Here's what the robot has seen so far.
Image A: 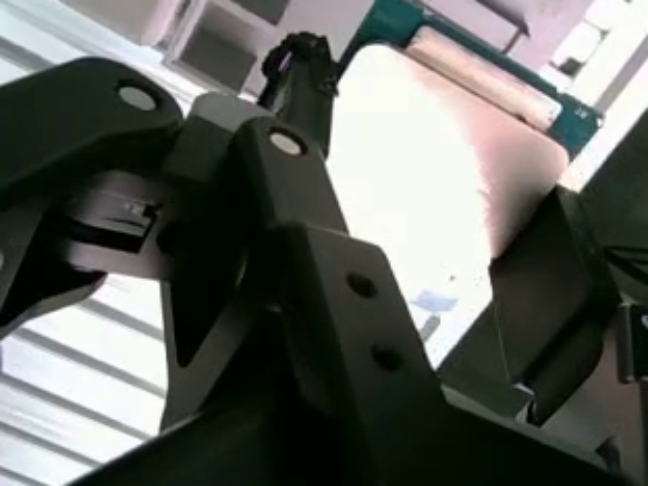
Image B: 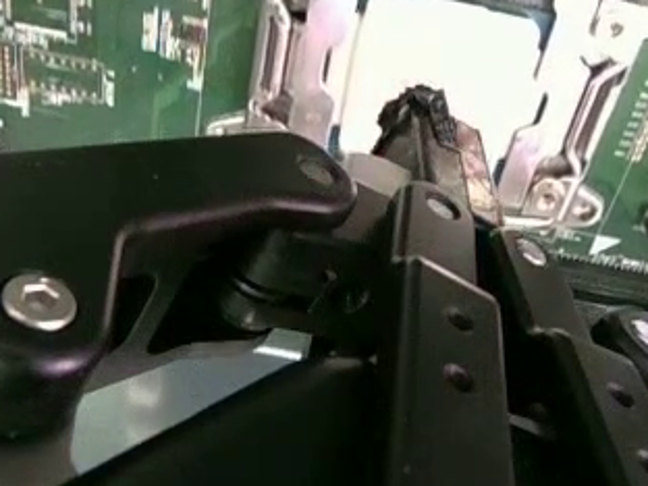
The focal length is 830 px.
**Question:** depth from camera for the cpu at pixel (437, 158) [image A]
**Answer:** 14.2 cm

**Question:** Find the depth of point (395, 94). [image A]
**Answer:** 13.6 cm

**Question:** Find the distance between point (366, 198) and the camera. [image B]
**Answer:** 12.3 cm

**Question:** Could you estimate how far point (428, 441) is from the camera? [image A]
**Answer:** 7.4 cm

